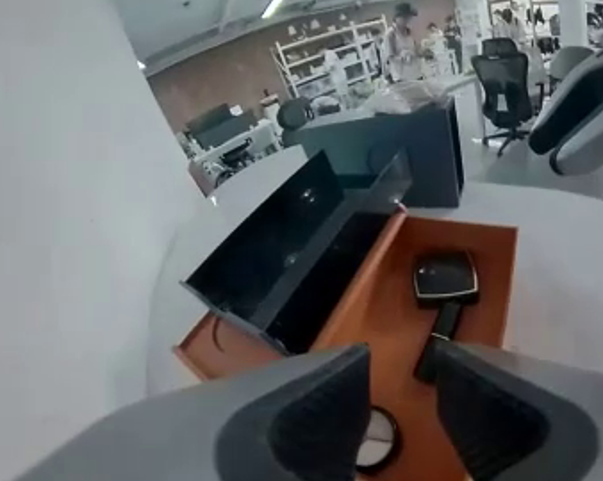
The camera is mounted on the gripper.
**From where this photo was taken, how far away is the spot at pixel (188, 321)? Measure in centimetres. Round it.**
Roughly 49 centimetres

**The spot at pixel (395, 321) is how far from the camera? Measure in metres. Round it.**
Roughly 0.26 metres

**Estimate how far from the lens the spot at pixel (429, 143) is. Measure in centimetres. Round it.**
Roughly 30 centimetres

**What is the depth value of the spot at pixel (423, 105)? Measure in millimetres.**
Roughly 286 millimetres

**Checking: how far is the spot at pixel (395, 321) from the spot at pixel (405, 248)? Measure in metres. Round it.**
Roughly 0.09 metres

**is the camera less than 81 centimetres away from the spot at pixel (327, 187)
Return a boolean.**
True

